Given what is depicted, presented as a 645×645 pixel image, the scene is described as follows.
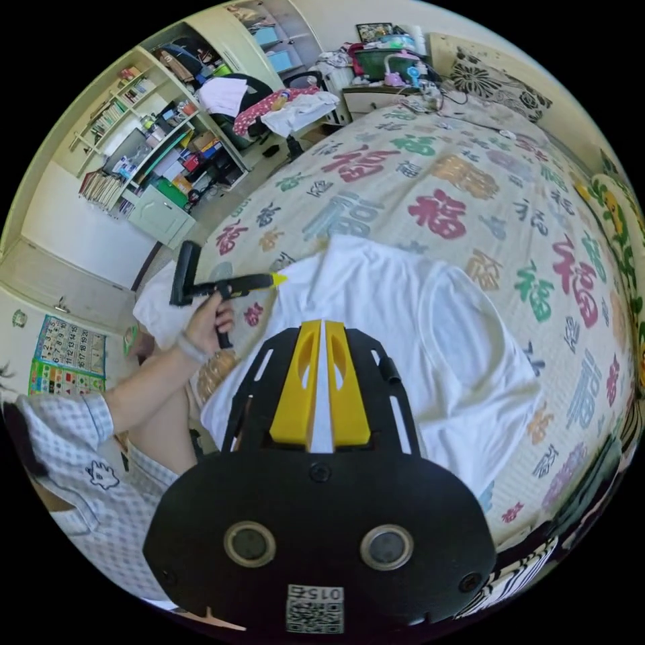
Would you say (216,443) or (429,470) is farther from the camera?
(216,443)

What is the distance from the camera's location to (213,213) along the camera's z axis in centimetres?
164.8

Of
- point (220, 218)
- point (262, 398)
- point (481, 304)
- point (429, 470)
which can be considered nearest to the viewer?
point (429, 470)

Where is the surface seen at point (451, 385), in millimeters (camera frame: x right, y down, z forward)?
(213, 95, 261)

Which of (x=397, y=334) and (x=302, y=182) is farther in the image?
(x=302, y=182)

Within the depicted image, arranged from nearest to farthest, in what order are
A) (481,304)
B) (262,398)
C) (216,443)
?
(262,398) < (481,304) < (216,443)

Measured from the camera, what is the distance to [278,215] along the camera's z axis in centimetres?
48.7

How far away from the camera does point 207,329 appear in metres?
0.311

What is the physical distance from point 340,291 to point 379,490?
347 millimetres

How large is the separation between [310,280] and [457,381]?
0.342m

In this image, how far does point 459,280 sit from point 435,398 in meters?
0.220

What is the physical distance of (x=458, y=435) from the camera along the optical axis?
234 millimetres

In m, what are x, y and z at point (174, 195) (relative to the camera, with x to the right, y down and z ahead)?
(-1.698, -1.510, 1.441)

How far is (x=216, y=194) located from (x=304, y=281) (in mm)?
2457

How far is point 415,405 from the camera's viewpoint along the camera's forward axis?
271 mm

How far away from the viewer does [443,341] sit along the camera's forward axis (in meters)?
0.283

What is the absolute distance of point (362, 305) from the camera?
0.345 meters

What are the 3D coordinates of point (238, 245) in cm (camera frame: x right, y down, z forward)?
(-25.4, -24.8, 50.8)

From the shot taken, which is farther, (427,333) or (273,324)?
(273,324)

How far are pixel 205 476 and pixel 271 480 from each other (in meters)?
0.021

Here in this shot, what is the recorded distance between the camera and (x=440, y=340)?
28.6 cm

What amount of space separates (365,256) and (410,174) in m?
0.322

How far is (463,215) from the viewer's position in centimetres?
31.8
